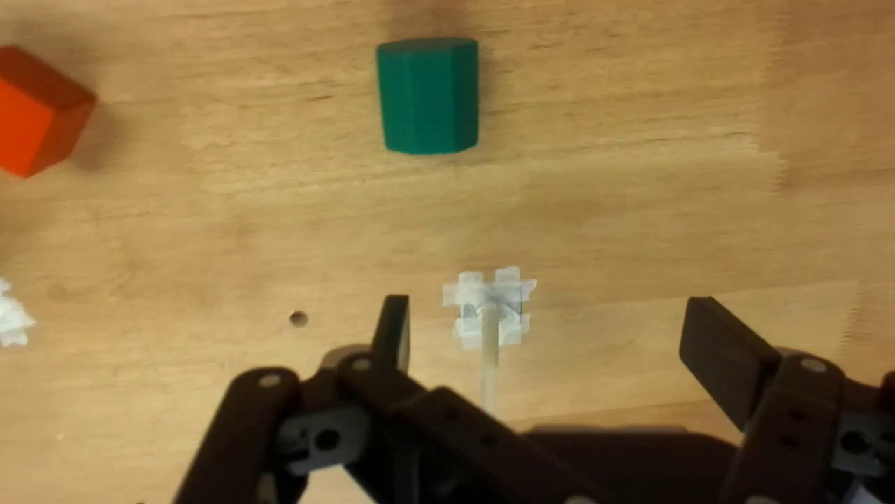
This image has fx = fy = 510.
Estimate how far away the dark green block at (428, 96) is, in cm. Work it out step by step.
Physical size: about 3.6 cm
Edges: (380, 96), (477, 96)
Apparent size = 477 - 380 = 97 px
Distance from the camera = focal length * physical size / apparent size = 510 * 3.6 / 97 = 18.9 cm
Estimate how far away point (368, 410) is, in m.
0.103
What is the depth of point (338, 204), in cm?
23.9
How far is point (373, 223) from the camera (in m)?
0.245
